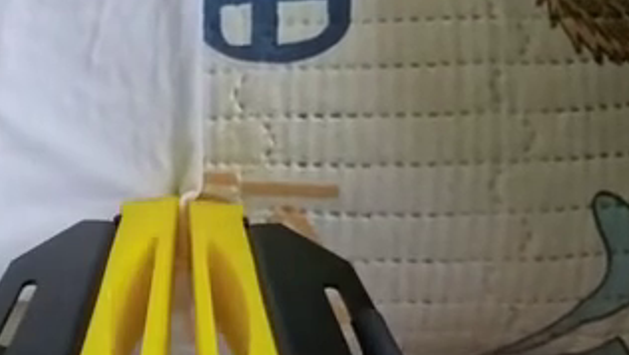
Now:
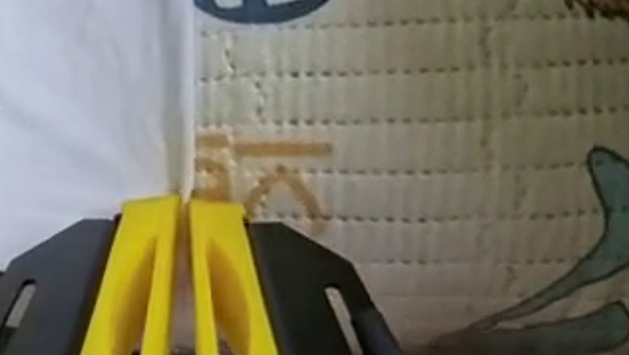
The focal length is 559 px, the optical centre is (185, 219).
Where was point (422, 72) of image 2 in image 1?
[432, 115]
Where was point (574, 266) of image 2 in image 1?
[576, 305]
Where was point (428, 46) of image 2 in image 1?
[439, 89]
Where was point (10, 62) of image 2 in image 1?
[16, 94]
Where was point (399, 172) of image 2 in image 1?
[406, 214]
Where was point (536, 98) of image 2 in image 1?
[543, 143]
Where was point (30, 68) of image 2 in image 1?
[37, 101]
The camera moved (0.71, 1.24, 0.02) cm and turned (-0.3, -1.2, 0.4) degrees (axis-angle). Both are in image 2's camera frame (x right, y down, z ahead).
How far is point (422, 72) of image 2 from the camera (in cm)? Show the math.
In image 1: (432, 115)
Lens distortion: too large to triangulate
Depth ≈ 17.1 cm
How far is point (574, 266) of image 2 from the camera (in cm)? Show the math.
In image 1: (576, 305)
Lens distortion: too large to triangulate
Depth ≈ 16.5 cm
